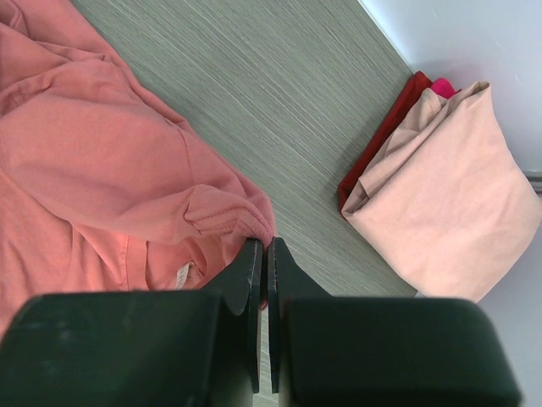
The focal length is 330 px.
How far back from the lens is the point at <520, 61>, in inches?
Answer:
14.9 in.
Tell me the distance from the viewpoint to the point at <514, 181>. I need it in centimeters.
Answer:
42.3 cm.
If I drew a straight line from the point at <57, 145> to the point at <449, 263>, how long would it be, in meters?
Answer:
0.430 m.
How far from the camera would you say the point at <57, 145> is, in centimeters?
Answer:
23.7 cm.
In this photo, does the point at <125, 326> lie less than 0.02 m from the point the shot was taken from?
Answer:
No.
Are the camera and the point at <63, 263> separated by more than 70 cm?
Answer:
No.
